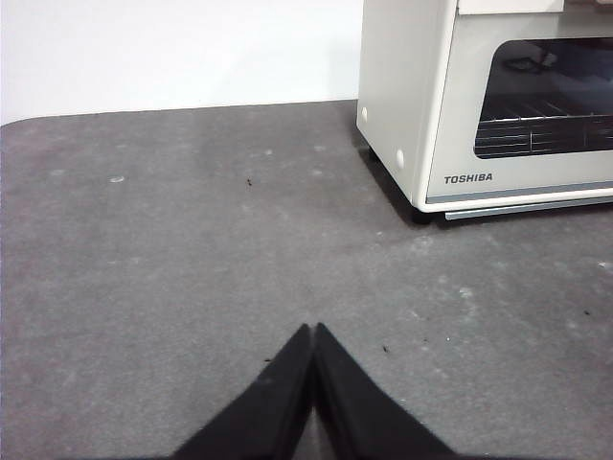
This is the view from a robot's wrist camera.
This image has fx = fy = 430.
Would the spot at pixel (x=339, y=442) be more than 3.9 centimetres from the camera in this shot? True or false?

true

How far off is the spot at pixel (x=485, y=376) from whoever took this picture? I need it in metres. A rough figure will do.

It's roughly 0.26 metres from the lens.

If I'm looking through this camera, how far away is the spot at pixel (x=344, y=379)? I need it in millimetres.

Maybe 89 millimetres.

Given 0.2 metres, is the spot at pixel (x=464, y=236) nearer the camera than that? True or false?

false

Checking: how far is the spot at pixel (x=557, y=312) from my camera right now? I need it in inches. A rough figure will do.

Roughly 12 inches.

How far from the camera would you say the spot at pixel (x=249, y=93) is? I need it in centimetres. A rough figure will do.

Its depth is about 69 centimetres.

